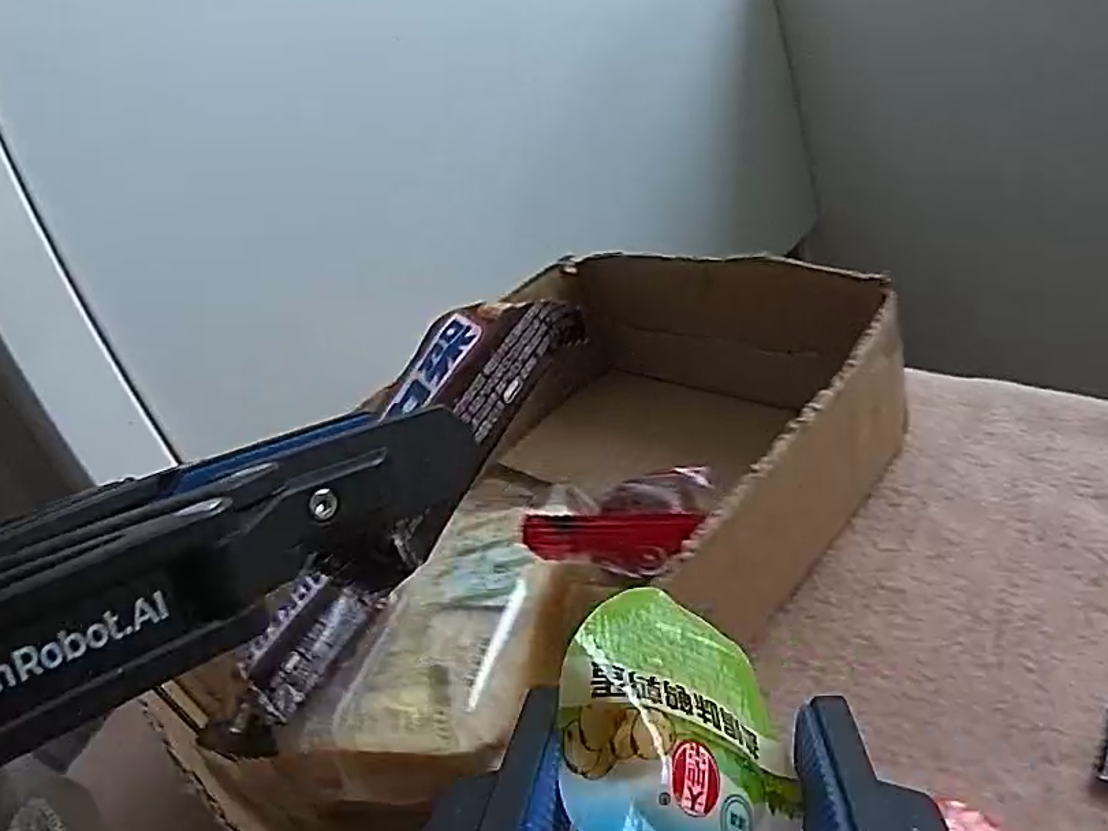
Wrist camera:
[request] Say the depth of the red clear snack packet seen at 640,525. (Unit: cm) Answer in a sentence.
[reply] The red clear snack packet seen at 640,525 appears at a camera distance of 21.8 centimetres.
